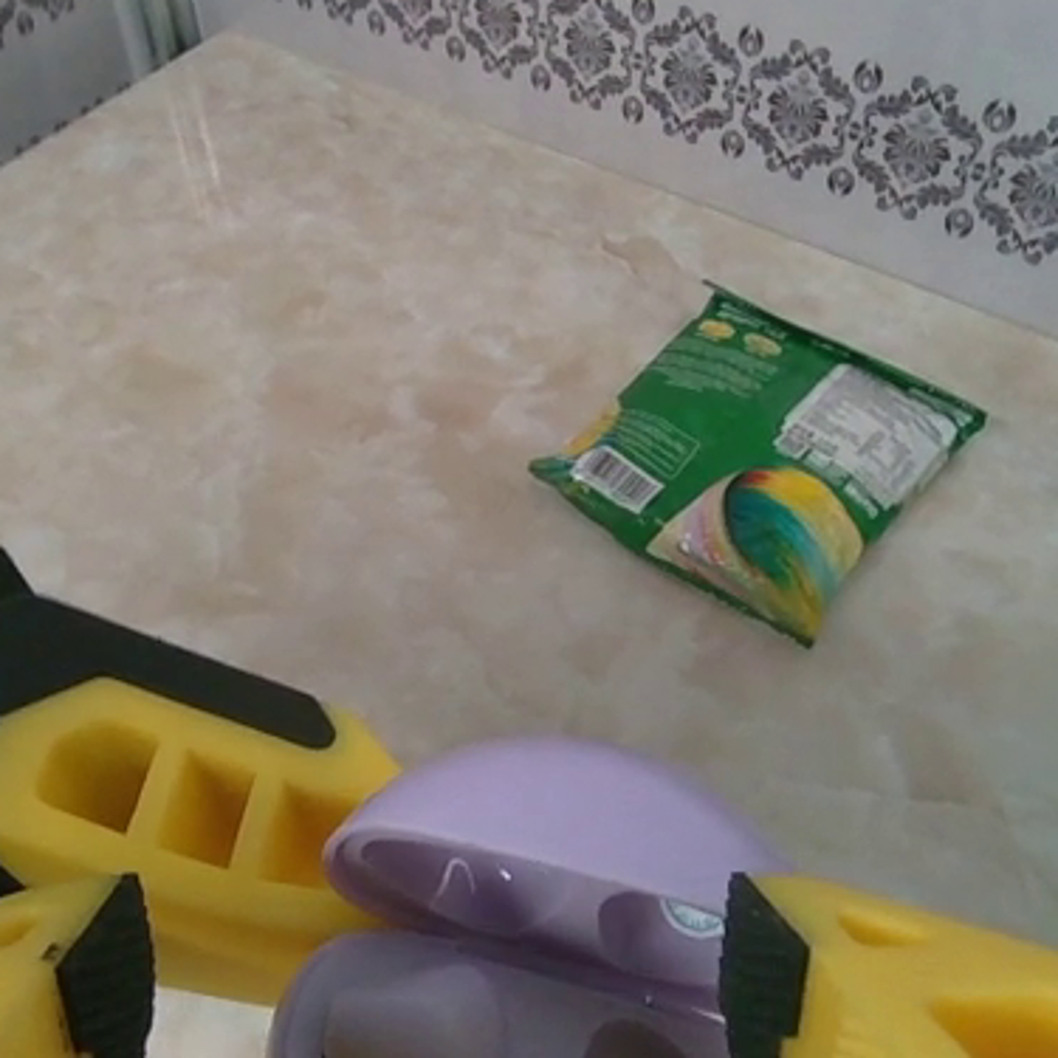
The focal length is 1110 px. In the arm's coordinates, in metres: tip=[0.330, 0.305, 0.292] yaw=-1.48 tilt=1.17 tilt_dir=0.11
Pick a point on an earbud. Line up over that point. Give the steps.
Earbud: at (416, 1042)
Where the gripper would land: (446, 972)
Offset right in the image ≈ -0.004 m
Offset up in the image ≈ -0.006 m
Image right, in the arm's axes = (cos(yaw), sin(yaw)) = (cos(-1.48), sin(-1.48)) = (0.091, -0.996)
Image up, in the arm's axes = (-sin(yaw), cos(yaw)) = (0.996, 0.091)
Move = offset right × image right + offset up × image up = -0.004 × (0.091, -0.996) + (-0.006) × (0.996, 0.091) = (-0.006, 0.003) m
Target = tip + move = (0.330, 0.305) + (-0.006, 0.003) = (0.324, 0.308) m
Distance to move = √((-0.006)² + 0.003²) = 0.007 m
Already lined up (within 0.02 m)? 0.007 < 0.02, so yes
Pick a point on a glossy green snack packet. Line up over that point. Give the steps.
Glossy green snack packet: at (760, 455)
Where the gripper would land: (446, 972)
Offset right in the image ≈ 0.121 m
Offset up in the image ≈ 0.282 m
Image right, in the arm's axes = (cos(yaw), sin(yaw)) = (cos(-1.48), sin(-1.48)) = (0.091, -0.996)
Image up, in the arm's axes = (-sin(yaw), cos(yaw)) = (0.996, 0.091)
Move = offset right × image right + offset up × image up = 0.121 × (0.091, -0.996) + 0.282 × (0.996, 0.091) = (0.292, -0.095) m
Target = tip + move = (0.330, 0.305) + (0.292, -0.095) = (0.622, 0.210) m
Distance to move = √(0.292² + (-0.095)²) = 0.307 m
Already lined up (within 0.02 m)? 0.307 ≥ 0.02, so no
